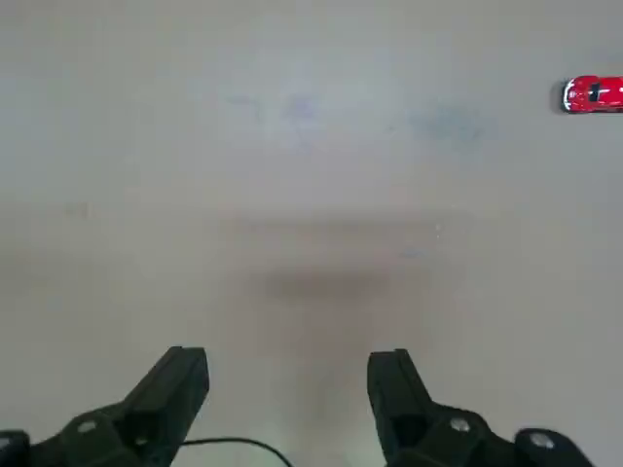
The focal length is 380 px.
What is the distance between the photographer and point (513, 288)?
56.9cm

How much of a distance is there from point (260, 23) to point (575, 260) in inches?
22.16

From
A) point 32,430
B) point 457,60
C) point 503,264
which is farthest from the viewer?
point 32,430

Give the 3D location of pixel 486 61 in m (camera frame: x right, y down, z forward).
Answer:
(0.229, -0.235, 0.498)

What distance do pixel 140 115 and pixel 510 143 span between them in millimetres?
514

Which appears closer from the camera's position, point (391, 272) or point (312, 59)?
point (312, 59)

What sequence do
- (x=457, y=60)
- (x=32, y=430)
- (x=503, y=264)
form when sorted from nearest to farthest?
1. (x=457, y=60)
2. (x=503, y=264)
3. (x=32, y=430)

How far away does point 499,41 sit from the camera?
492mm

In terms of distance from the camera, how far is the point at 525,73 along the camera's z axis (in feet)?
1.644

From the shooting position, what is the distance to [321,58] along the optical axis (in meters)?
0.498

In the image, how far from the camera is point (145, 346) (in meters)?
0.592

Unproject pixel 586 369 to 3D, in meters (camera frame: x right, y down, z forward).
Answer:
(0.437, 0.212, 0.599)

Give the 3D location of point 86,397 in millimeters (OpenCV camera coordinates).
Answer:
(-375, 263, 612)

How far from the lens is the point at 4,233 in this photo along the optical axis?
1.811 feet

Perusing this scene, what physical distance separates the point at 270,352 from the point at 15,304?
40.1 cm

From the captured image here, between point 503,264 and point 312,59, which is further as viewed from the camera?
point 503,264

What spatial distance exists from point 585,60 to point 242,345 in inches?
24.83

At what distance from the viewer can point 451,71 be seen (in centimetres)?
50.1

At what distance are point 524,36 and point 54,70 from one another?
0.628 meters

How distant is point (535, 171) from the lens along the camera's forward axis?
530 millimetres

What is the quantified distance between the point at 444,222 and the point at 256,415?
1.416 ft

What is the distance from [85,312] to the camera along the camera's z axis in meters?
0.579
